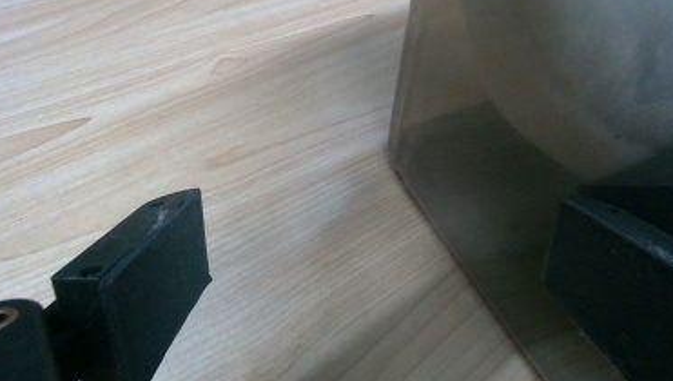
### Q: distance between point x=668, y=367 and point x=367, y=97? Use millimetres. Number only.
174

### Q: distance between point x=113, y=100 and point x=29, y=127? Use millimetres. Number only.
37

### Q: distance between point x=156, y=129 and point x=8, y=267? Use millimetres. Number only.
80

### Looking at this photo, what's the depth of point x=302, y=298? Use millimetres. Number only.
148

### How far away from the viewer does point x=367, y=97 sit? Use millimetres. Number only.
213

